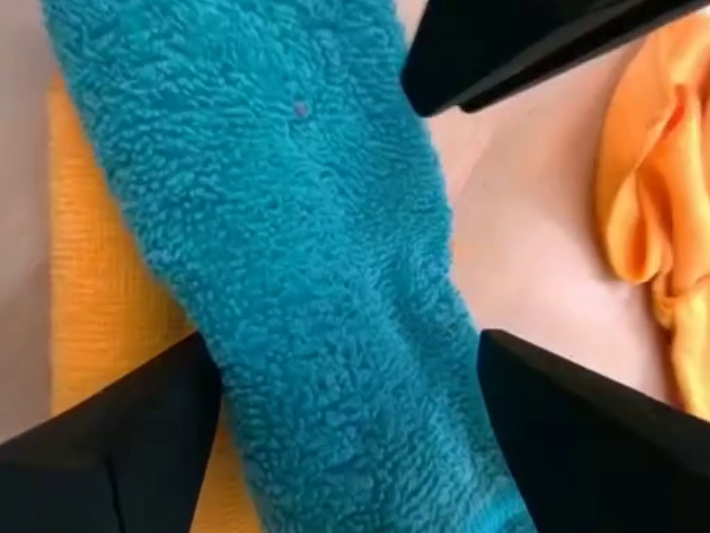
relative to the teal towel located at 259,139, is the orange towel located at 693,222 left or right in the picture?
right

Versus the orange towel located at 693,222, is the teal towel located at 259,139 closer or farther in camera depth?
closer

